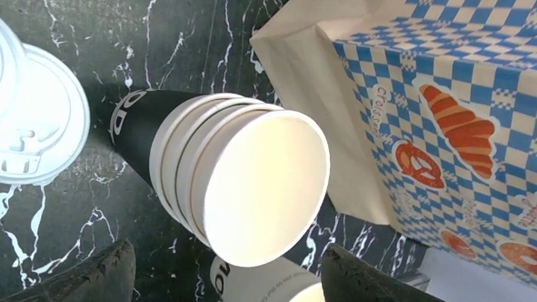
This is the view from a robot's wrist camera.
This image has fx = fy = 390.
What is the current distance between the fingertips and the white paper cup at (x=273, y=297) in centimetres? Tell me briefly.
It measures 16.7cm.

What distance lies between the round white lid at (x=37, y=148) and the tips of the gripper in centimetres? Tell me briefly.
16.4cm, roughly.

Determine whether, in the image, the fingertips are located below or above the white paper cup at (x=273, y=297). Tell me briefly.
The fingertips appear above the white paper cup at (x=273, y=297) in the image.

